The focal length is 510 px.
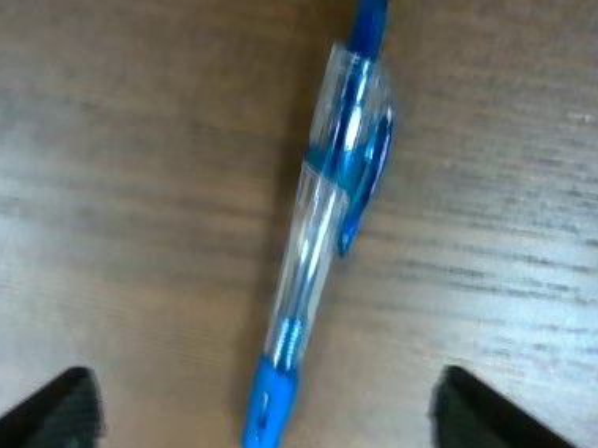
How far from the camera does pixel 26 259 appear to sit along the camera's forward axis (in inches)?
5.21

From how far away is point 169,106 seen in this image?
0.11 meters

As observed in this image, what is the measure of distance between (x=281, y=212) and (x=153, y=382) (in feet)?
0.25

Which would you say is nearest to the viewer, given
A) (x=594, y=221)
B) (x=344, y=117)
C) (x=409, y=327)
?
(x=344, y=117)

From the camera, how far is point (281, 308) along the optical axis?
5.04 inches

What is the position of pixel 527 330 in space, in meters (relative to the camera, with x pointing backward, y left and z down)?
(-0.135, -0.058, 0.027)

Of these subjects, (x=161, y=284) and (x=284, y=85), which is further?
(x=161, y=284)

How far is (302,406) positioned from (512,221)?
3.28 inches

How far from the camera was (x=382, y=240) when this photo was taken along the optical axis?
0.401 feet

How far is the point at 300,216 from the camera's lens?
0.11m

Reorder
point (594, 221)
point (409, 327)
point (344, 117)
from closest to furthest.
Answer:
point (344, 117)
point (594, 221)
point (409, 327)

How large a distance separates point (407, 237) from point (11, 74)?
0.310 feet

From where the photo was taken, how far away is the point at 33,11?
0.319 feet

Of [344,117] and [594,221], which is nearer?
[344,117]

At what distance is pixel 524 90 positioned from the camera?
101 millimetres

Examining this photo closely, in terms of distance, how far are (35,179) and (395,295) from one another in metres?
0.09

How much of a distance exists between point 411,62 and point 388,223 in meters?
0.04

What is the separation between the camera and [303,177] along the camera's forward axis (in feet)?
0.35

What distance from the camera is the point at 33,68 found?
103mm

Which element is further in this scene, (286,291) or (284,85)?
(286,291)

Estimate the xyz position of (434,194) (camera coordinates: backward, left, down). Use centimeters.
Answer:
(-11.5, -3.0, -0.7)

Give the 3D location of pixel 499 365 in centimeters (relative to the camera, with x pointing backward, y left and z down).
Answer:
(-14.2, -5.4, 3.8)
